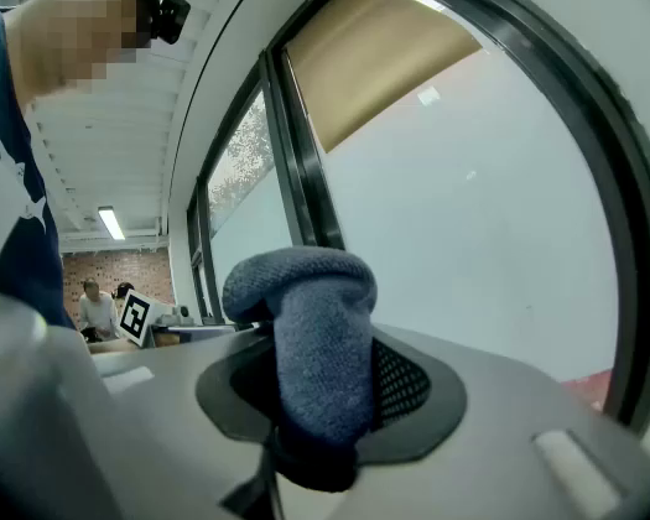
Input: Work out how far the dark blue cloth at (316,347) is from the camera's viewpoint. Answer in cm. Number only. (Use "can't see it" if it's out of view.)
Output: 8
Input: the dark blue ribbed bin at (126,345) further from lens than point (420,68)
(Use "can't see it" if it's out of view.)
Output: can't see it
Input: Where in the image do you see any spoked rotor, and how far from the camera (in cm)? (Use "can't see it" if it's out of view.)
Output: can't see it
